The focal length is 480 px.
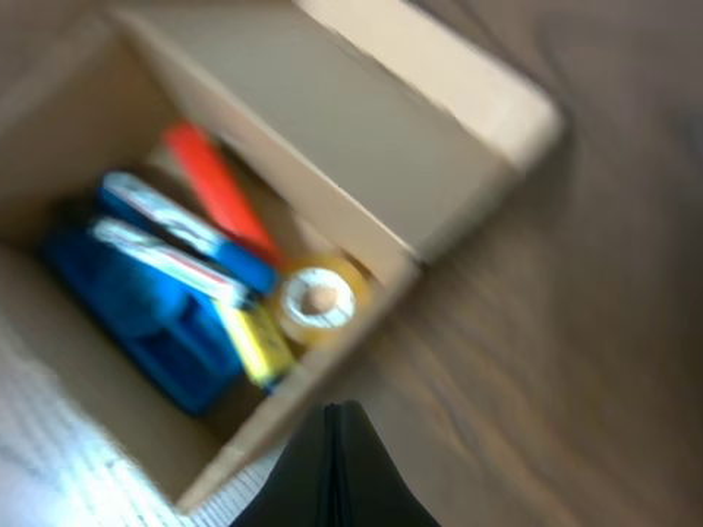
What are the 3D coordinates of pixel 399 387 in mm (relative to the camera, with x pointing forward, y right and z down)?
(277, 27, 72)

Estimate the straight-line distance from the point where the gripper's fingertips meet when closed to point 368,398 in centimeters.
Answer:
18.7

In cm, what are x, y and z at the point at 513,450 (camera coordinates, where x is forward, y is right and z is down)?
(26.7, 9.0, 10.4)

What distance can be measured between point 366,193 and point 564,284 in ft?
0.468

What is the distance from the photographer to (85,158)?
0.271 m

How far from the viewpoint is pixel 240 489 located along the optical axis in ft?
0.879

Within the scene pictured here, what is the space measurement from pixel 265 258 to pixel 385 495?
222 millimetres

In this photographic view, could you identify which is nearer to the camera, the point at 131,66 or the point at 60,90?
the point at 60,90

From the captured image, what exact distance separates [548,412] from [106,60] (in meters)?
0.301

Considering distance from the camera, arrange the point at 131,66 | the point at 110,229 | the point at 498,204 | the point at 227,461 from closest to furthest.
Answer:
the point at 227,461
the point at 131,66
the point at 110,229
the point at 498,204

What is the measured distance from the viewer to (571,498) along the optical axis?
26.1 cm

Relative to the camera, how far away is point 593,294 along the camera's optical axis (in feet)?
0.928

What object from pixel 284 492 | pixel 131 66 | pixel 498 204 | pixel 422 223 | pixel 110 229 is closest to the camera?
pixel 284 492

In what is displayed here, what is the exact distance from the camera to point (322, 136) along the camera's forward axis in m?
0.235

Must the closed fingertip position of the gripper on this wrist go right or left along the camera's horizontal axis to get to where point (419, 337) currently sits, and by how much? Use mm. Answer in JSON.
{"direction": "right", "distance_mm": 44}

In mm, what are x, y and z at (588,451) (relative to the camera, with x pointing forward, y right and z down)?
(266, 130, 104)

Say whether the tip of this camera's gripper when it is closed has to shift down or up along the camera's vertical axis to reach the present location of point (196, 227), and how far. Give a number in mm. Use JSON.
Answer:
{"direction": "up", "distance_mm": 55}

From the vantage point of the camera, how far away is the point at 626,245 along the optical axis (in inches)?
11.33

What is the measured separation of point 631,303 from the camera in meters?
0.281

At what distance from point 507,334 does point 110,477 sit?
0.247m

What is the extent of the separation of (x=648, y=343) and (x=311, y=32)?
0.895 ft

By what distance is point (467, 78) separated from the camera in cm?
27.8

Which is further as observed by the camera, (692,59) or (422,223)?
(692,59)

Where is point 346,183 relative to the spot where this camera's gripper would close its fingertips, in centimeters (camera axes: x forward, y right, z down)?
(12.5, 0.1, -7.1)

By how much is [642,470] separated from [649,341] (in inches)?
2.77

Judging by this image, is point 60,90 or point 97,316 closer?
point 60,90

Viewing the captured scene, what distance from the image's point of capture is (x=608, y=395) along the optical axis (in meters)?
0.271
